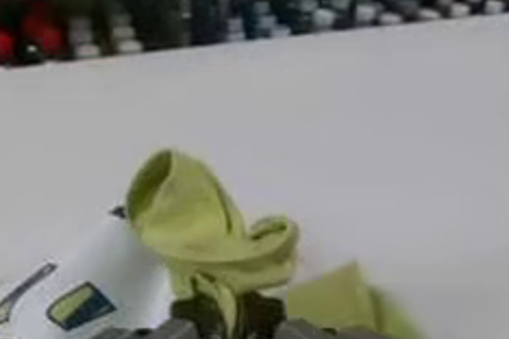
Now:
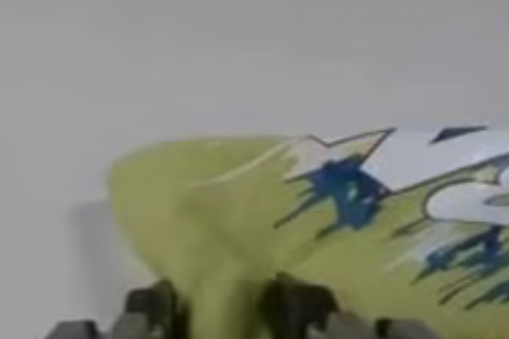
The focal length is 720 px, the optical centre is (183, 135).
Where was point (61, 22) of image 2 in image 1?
out of view
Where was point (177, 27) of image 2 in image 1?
out of view
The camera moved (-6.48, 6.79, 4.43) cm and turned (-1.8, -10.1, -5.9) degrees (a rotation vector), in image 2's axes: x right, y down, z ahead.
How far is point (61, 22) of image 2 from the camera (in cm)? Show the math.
Same point in image 1: out of view, so can't triangulate
Depth ≈ 42.7 cm
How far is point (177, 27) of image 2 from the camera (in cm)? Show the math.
Same point in image 1: out of view, so can't triangulate
Depth ≈ 42.2 cm
